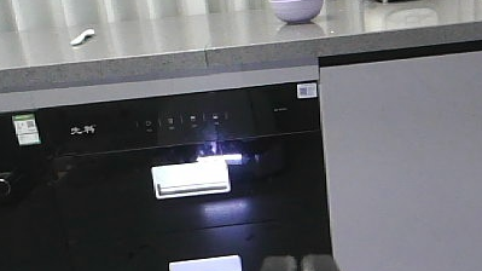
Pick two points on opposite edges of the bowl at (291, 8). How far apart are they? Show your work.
Real size ≈ 11.4 cm
Opposite edges: (274, 10), (322, 7)
Size in pixels = √((322 - 274)² + (10 - 7)²) = 48 px
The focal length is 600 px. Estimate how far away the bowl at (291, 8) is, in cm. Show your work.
Depth = focal length · real size / size in pixels = 600 · 11.4 / 48 = 142.5 cm
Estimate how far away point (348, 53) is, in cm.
123.3
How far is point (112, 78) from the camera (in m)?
1.234
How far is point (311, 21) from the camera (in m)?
1.448
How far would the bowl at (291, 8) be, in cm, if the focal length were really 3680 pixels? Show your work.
Depth = focal length · real size / size in pixels = 3680 · 11.4 / 48 = 874.0 cm
